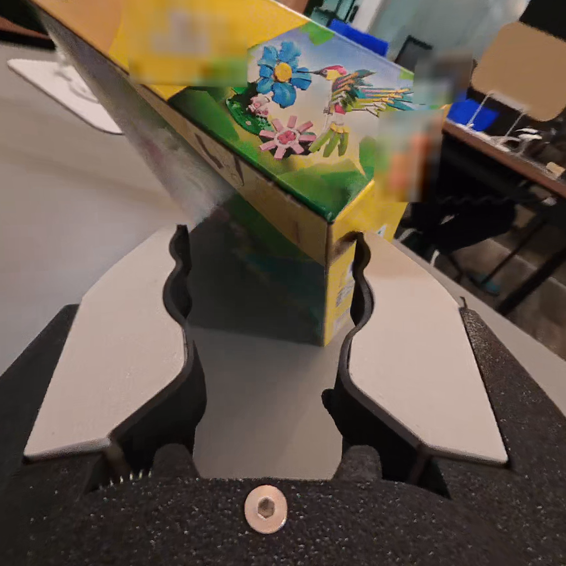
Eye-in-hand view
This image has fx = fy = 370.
[INFO] sensor-to-pixel (541,274) distance (feet): 6
[INFO] the lego box located at (260,86) / pixel (459,30) distance (feet): 13
[INFO] pixel (422,248) z distance from camera (feet): 7
[INFO] pixel (363,24) depth (from camera) (feet): 11
[INFO] pixel (285,1) depth (feet): 8
[INFO] viewer distance to pixel (459,30) (feet): 10
[INFO] farther item, the lego box located at (260,86) vs pixel (358,485): lego box located at (260,86)
